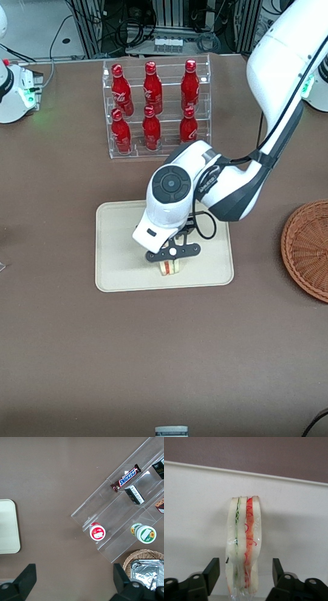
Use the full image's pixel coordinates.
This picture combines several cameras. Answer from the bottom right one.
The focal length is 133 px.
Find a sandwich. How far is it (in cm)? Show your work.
Pixel: (244, 543)
Opposite edges: (226, 547), (260, 549)
Apparent span = √((260 − 226)² + (549 − 547)²) = 34 px
True span ≈ 4.5 cm
Distance = focal length × true span / apparent span = 133 × 4.5 / 34 = 17.6 cm
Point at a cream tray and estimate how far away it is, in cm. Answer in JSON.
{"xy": [183, 505], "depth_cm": 22.5}
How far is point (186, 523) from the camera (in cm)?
23.2
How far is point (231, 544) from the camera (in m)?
0.172
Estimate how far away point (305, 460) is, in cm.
21.9
